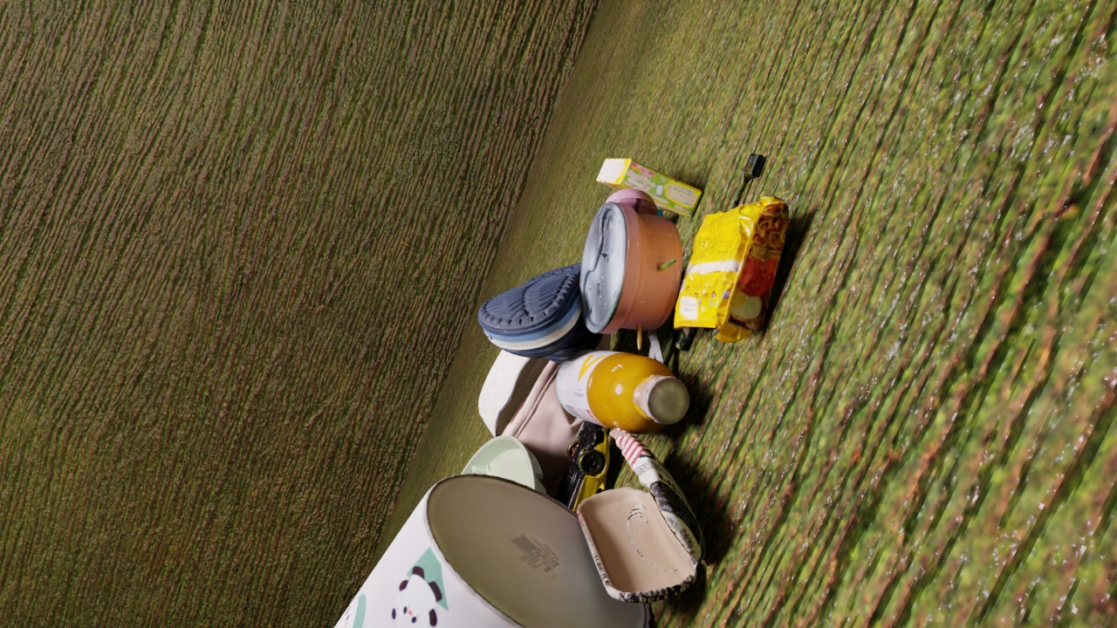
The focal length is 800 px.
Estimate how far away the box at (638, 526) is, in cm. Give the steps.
Edge pixels: (611, 430), (678, 593)
Physical size parallel to the image plane ≈ 12.8 cm
Apparent size = sqrt((678 - 611)^2 + (593 - 430)^2) = 176 px
Distance = focal length * physical size / apparent size = 800 * 12.8 / 176 = 58.2 cm
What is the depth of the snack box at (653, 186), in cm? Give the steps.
Edge pixels: (601, 165), (696, 205)
Physical size parallel to the image plane ≈ 11.4 cm
Apparent size = sqrt((696 - 601)^2 + (205 - 165)^2) = 103 px
Distance = focal length * physical size / apparent size = 800 * 11.4 / 103 = 88.5 cm
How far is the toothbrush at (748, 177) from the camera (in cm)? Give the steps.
Edge pixels: (760, 153), (679, 350)
Physical size parallel to the image plane ≈ 18.7 cm
Apparent size = sqrt((760 - 679)^2 + (350 - 153)^2) = 213 px
Distance = focal length * physical size / apparent size = 800 * 18.7 / 213 = 70.2 cm
